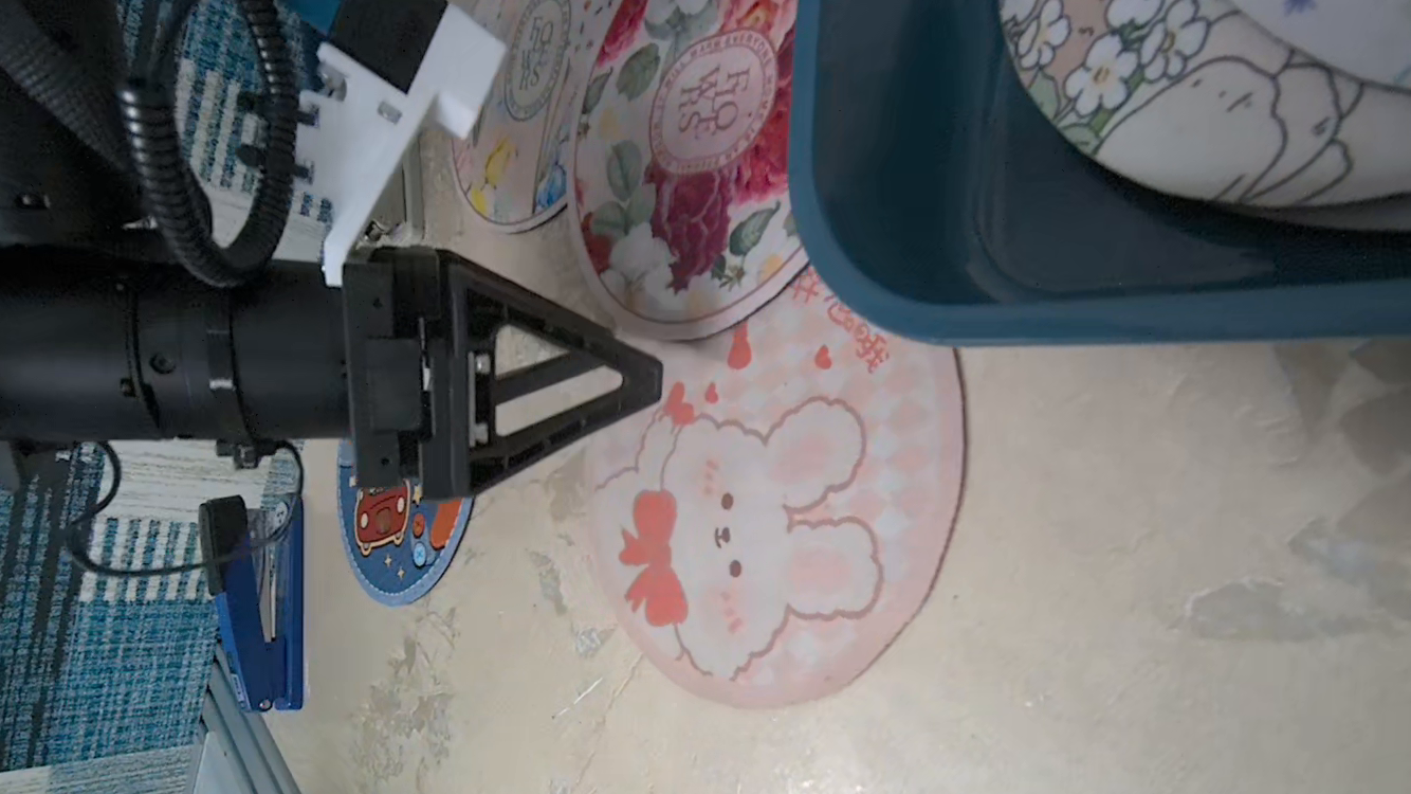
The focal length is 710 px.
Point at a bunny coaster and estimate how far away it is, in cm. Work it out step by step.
Pixel: (771, 519)
Endpoints: (694, 365), (897, 636)
Size in the image = √((897 − 694)² + (636 − 365)²) = 339 px
Actual size ≈ 13.3 cm
Distance from the camera = focal length × actual size / size in the image = 710 × 13.3 / 339 = 27.9 cm
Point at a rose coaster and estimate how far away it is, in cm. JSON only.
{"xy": [553, 44], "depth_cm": 37.9}
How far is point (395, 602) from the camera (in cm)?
44.7
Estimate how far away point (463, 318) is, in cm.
22.0
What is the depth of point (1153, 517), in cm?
19.1
